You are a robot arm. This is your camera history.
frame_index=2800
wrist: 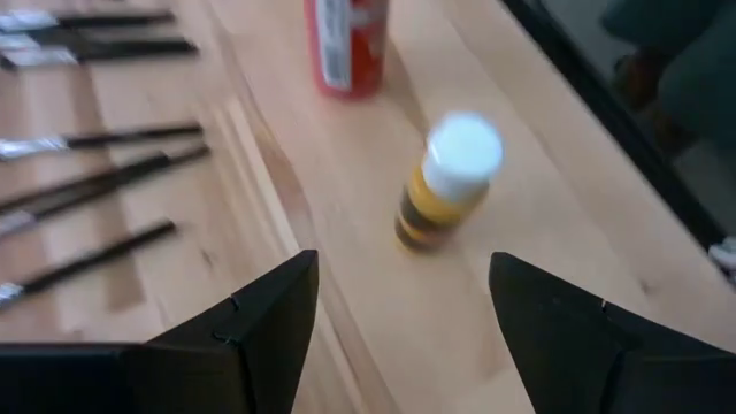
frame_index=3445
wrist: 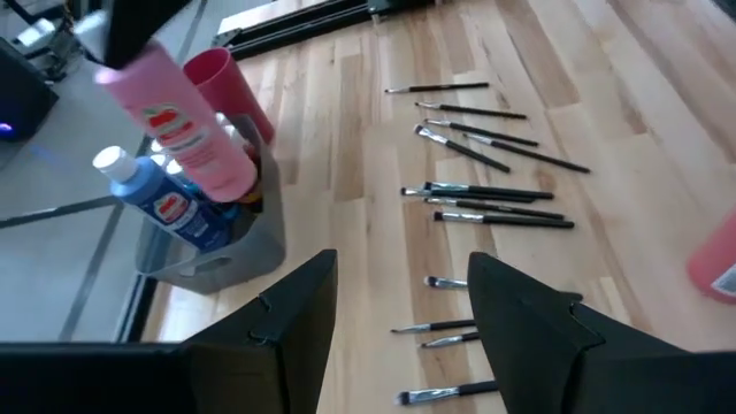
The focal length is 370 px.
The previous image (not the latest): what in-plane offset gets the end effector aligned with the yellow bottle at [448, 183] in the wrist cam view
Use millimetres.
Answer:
Shift 19 mm to the right and 17 mm up.
